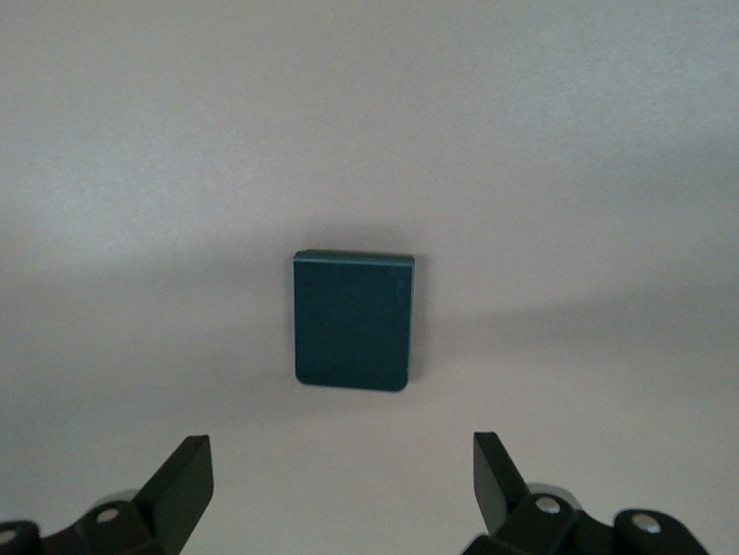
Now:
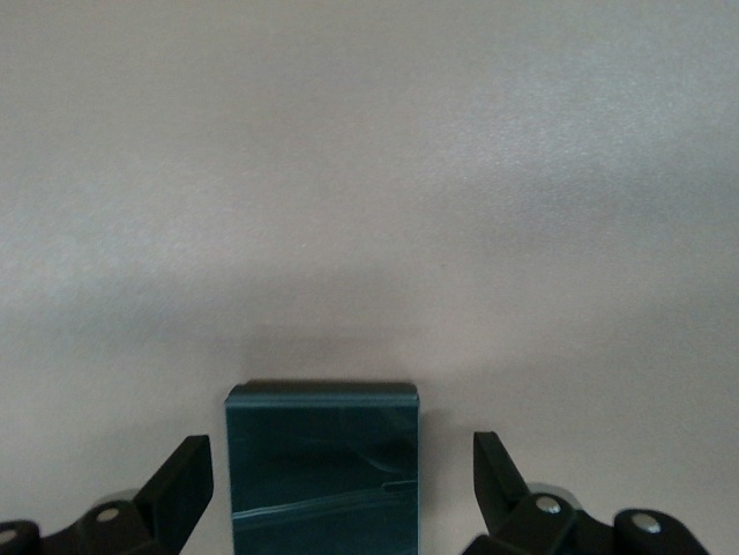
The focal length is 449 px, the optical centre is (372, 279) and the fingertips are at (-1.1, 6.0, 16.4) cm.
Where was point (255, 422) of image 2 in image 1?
[312, 271]
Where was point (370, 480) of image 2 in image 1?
[381, 321]
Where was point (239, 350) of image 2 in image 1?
[301, 229]
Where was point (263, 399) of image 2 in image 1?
[317, 258]
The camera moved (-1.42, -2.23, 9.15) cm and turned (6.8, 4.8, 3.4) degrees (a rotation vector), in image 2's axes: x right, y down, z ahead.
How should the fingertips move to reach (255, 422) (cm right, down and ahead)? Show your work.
In image 1: (312, 271)
Lens distortion: small
Without the rotation = (312, 271) rotated by (-6.8, -4.8, -3.4) degrees = (274, 330)
Shift in y = 330 - 422 = -92 px
Pixels from centre = 330 - 279 = 51 px
Depth = (focal length * move down - pixels from centre * move ahead) / shift = (449 * (-2.23) - 51 * 9.15) / (-92) = (-1001.27 - 466.65) / (-92) = -1467.92 / (-92) = 16.0 cm
Right of the camera = (x - centre x) * depth / focal length = (255 - 372) * 16.0 / 449 = -4.2 cm
Down from the camera = (y - centre y) * depth / focal length = (422 - 279) * 16.0 / 449 = 5.1 cm
From the fingertips = (right, down, depth) - fingertips = (-4.2, 5.1, 16.0) - (-1.1, 6.0, 16.4) = (-3.1, -0.9, -0.4) cm
Between the fingers? maybe
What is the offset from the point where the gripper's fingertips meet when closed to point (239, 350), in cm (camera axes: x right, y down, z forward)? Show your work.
In image 1: (301, 229)
Lens distortion: small
Without the rotation = (301, 229) rotated by (-6.8, -4.8, -3.4) degrees = (261, 288)
Shift in y = 288 - 350 = -62 px
Pixels from centre = 288 - 279 = 9 px
Depth = (focal length * move down - pixels from centre * move ahead) / shift = (449 * (-2.23) - 9 * 9.15) / (-62) = (-1001.27 - 82.35) / (-62) = -1083.62 / (-62) = 17.5 cm
Right of the camera = (x - centre x) * depth / focal length = (239 - 372) * 17.5 / 449 = -5.2 cm
Down from the camera = (y - centre y) * depth / focal length = (350 - 279) * 17.5 / 449 = 2.8 cm
From the fingertips = (right, down, depth) - fingertips = (-5.2, 2.8, 17.5) - (-1.1, 6.0, 16.4) = (-4.1, -3.2, 1.1) cm
Between the fingers? no
